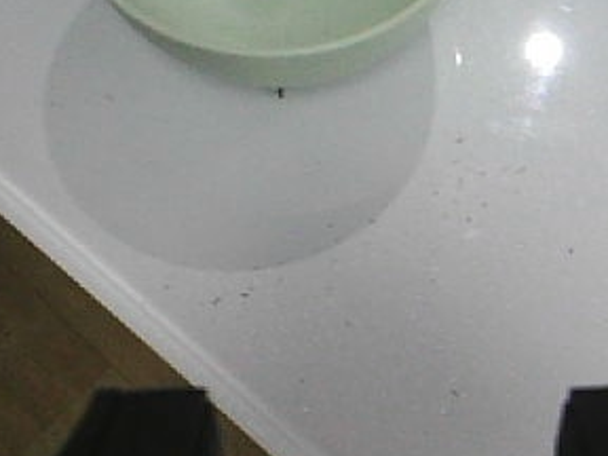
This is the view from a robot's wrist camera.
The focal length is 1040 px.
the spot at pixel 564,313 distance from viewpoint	327 mm.
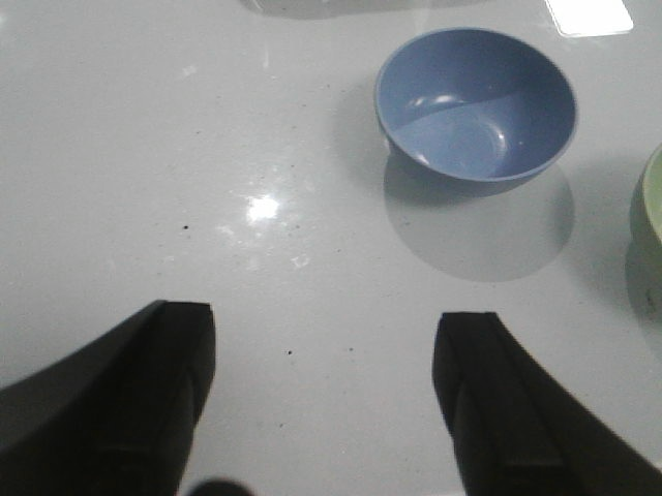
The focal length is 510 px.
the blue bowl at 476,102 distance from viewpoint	397 mm.
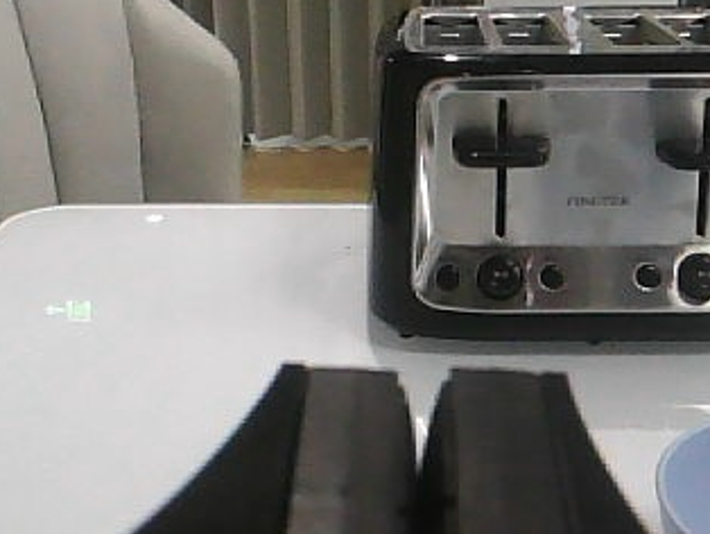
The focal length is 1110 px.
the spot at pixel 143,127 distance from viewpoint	1627 mm.
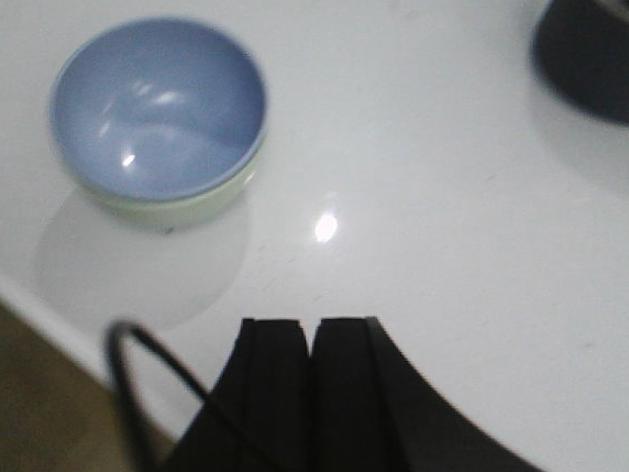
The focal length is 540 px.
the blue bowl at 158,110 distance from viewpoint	390 mm.
